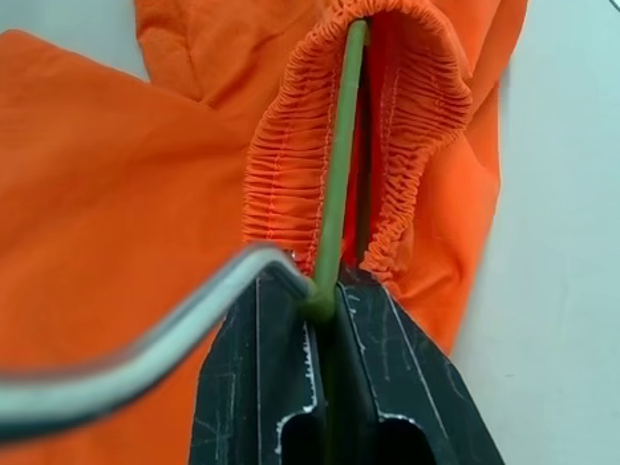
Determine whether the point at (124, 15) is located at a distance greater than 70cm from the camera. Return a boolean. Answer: false
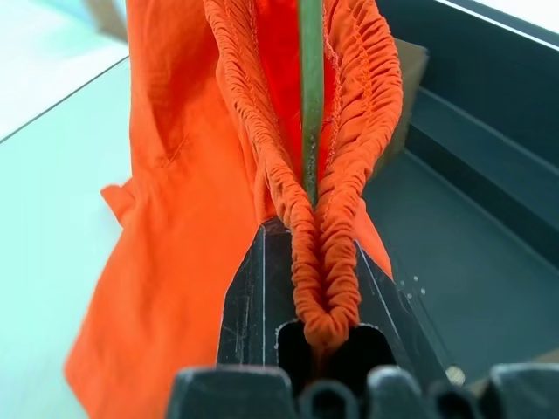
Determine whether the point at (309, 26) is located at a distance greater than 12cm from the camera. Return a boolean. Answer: false
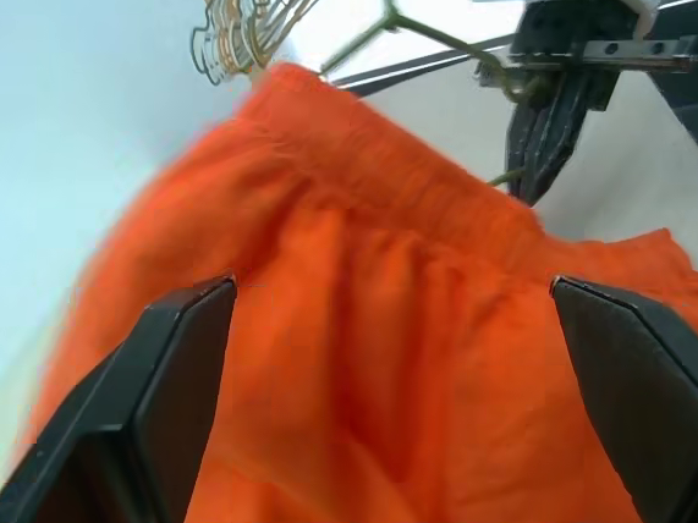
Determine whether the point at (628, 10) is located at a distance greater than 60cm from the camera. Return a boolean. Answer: false
